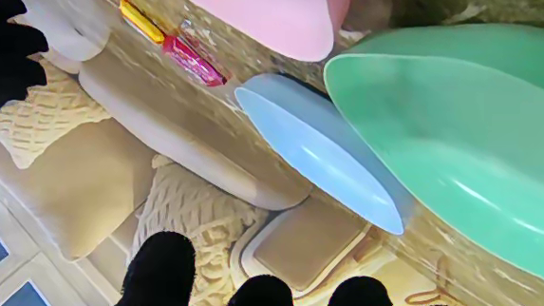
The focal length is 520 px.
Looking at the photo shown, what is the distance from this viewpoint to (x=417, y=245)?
0.488 metres

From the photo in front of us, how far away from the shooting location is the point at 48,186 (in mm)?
795

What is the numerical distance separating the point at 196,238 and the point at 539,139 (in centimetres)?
53.7

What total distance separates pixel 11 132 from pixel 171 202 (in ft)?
1.089

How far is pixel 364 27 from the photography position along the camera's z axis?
0.695 ft

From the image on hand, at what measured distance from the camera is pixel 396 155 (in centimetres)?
24.8

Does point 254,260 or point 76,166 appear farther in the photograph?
point 76,166

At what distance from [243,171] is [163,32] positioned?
29.0 centimetres

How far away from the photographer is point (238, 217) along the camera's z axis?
0.692m

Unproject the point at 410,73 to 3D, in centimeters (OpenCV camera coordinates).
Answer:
(4.8, -2.8, 20.0)

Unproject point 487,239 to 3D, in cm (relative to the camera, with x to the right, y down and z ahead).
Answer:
(9.6, 4.0, 25.3)

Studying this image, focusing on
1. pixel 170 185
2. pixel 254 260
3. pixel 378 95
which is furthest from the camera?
pixel 170 185

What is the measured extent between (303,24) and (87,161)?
68.8 centimetres

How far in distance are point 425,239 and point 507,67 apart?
33.6 centimetres

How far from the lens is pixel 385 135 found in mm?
239

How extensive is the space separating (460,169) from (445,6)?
9.3 cm

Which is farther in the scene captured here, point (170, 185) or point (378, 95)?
point (170, 185)

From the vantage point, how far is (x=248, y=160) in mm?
696

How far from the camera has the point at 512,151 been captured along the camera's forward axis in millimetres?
208

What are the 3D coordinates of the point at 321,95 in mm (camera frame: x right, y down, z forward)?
(26, -32, 308)

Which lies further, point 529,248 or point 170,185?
point 170,185

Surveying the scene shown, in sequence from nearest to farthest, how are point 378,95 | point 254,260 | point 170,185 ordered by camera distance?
point 378,95 → point 254,260 → point 170,185

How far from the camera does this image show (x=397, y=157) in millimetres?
249
